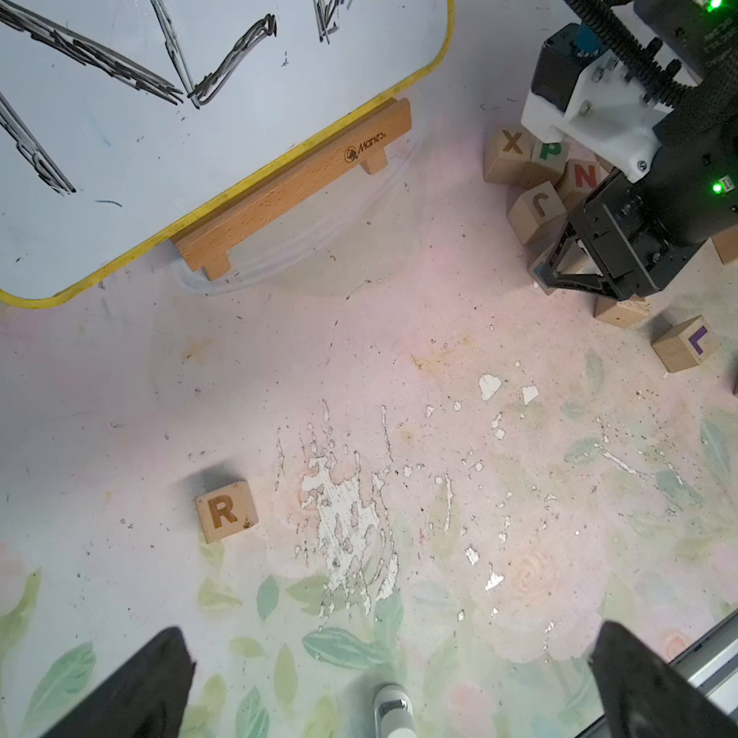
<question>Give your best guess for how wide the plain-faced block at column 508, row 142 is. Use cm.</question>
<answer>Best guess: 3.8 centimeters.</answer>
<question>Quick check: the wood block at column 225, row 505 wider than 9 centimeters? (yes/no)</question>
<answer>No.</answer>
